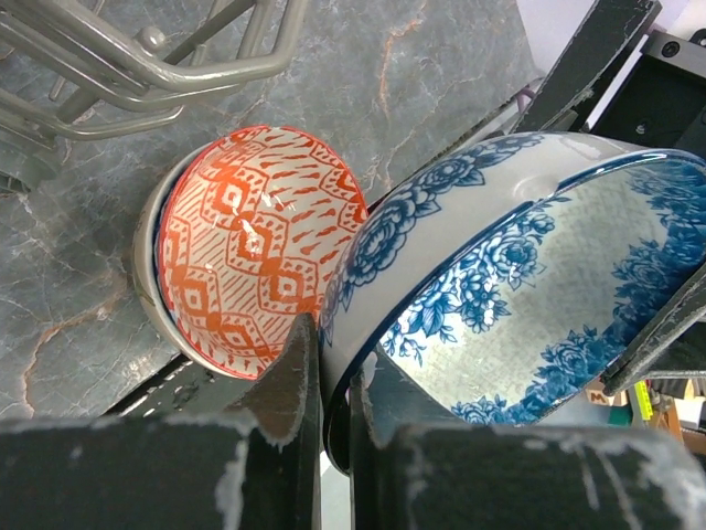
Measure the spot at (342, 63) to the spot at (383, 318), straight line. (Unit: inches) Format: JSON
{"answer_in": 12.9}
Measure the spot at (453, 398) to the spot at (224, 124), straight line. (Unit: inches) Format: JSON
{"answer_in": 8.6}
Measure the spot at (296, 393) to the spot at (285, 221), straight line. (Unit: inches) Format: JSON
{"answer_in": 7.5}
